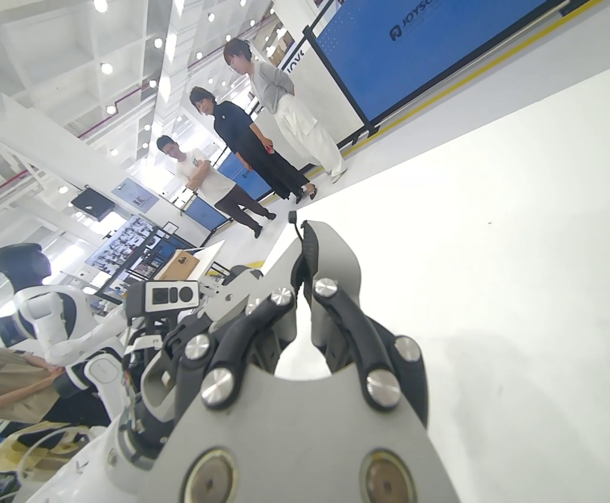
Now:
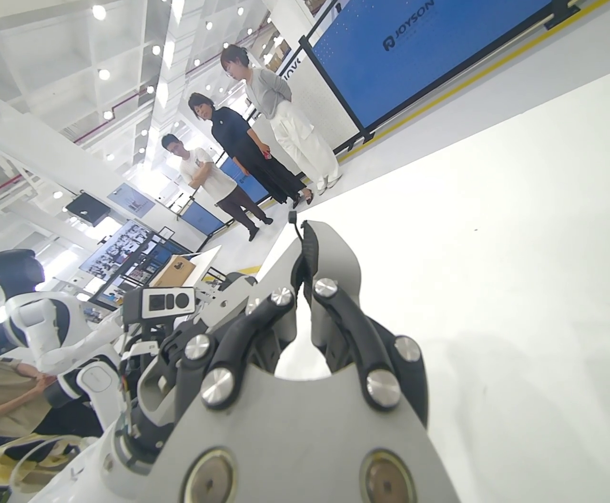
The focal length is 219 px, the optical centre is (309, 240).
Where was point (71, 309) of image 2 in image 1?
[77, 303]
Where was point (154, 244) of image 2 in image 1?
[158, 238]
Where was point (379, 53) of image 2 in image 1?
[385, 43]
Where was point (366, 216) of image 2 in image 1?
[369, 210]
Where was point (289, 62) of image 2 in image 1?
[292, 54]
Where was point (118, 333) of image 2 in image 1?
[124, 326]
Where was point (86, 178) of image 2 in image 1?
[91, 174]
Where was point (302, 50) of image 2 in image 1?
[306, 41]
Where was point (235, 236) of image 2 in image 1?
[238, 232]
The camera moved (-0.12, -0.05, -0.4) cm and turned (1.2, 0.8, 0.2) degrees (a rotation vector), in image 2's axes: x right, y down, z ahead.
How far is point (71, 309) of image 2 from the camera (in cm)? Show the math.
Match in image 1: (77, 303)
Lens distortion: too large to triangulate
Estimated depth ≈ 118.5 cm
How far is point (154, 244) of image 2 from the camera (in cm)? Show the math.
Match in image 1: (158, 238)
Lens distortion: small
With the camera's turn undone = (158, 238) rotated by (-1.2, -0.8, -0.2) degrees = (153, 243)
Disparity in x = 153 − 154 = -1 px, too small to triangulate
Estimated depth ≈ 324.1 cm
